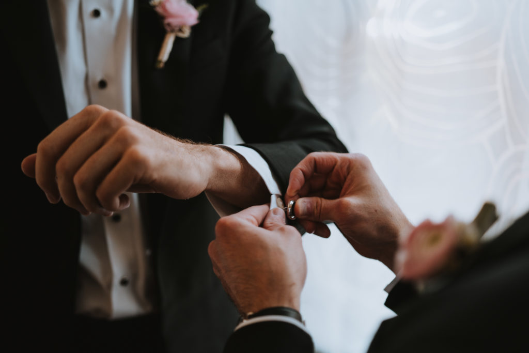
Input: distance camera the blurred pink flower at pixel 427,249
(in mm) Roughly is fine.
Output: 324 mm.
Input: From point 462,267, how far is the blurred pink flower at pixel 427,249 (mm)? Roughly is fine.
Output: 25 mm.
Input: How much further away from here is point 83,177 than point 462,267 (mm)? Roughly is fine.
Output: 152 mm.
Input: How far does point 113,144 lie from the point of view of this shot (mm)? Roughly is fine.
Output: 464 mm.
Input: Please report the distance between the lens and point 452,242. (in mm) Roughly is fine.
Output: 319 mm.
